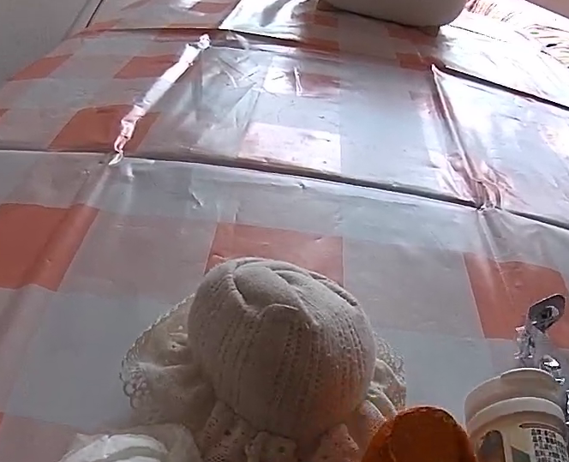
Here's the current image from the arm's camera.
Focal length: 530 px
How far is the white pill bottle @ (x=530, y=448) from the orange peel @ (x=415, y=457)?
It's about 4.7 centimeters.

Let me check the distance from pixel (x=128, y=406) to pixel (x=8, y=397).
Roughly 4.4 centimeters in a straight line.

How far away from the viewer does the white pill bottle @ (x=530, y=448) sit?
The depth is 12.4 centimeters.

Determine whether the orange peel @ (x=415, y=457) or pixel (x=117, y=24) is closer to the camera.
The orange peel @ (x=415, y=457).

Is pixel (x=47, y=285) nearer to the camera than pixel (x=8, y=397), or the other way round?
Pixel (x=8, y=397) sits closer.

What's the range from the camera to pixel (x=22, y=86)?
Pixel (x=22, y=86) sits about 35.7 centimeters away.

